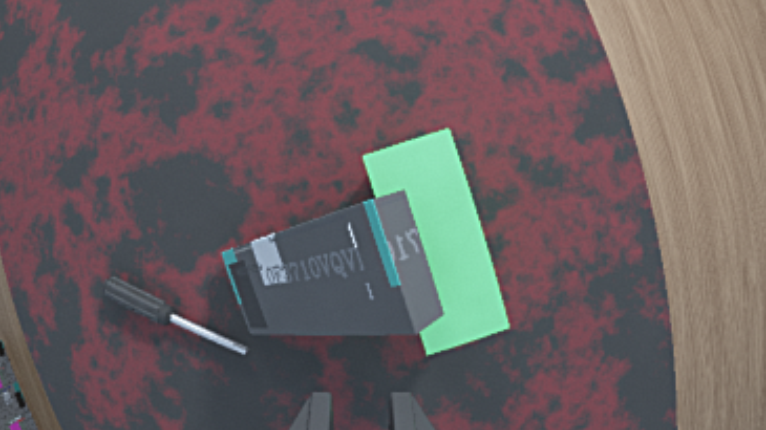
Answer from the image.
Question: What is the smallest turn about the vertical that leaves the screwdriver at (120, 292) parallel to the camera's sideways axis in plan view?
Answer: 20 degrees

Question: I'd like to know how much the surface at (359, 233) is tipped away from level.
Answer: 42 degrees

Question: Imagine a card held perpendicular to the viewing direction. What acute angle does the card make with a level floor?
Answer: 2 degrees

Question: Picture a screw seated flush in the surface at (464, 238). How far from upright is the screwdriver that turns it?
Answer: 0 degrees

